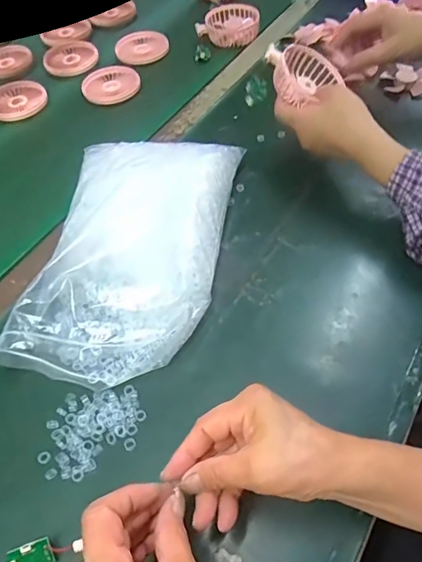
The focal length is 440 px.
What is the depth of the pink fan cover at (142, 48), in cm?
72.8
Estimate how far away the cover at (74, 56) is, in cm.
73.2
